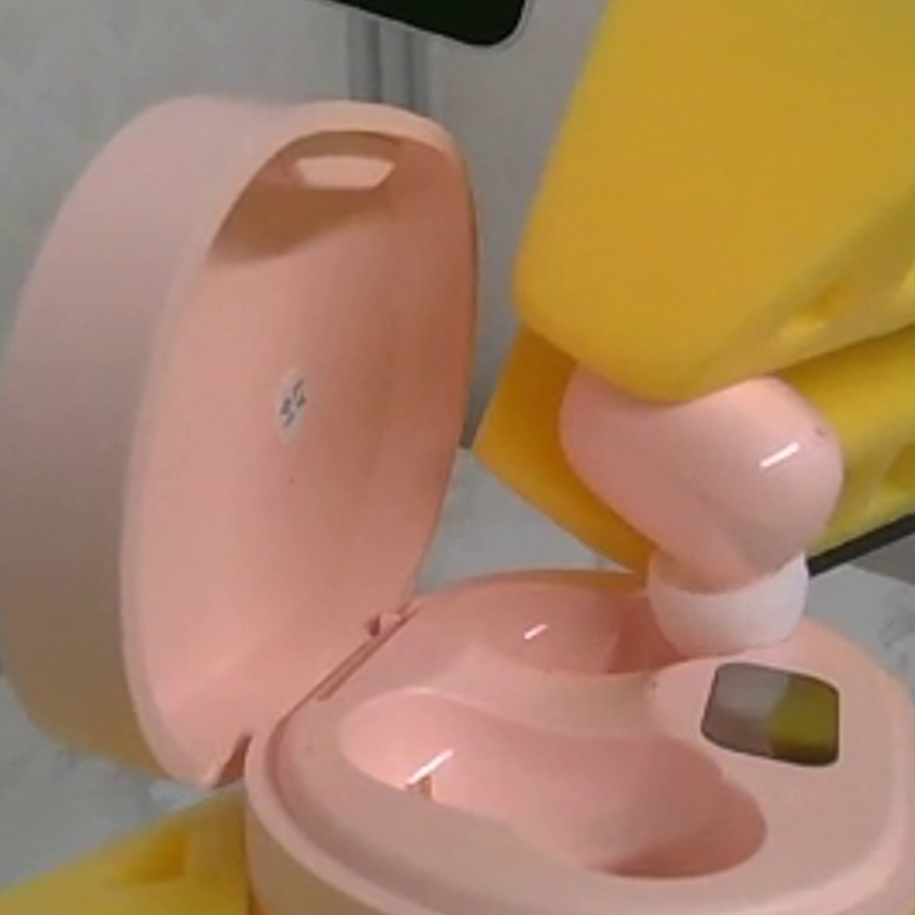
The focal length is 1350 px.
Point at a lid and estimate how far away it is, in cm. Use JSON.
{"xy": [239, 364], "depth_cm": 8.9}
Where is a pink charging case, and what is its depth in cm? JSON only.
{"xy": [585, 882], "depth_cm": 6.4}
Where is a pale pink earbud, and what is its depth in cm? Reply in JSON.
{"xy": [730, 474], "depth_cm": 9.1}
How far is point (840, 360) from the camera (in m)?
0.116
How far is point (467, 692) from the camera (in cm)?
8.8
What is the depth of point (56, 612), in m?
0.066
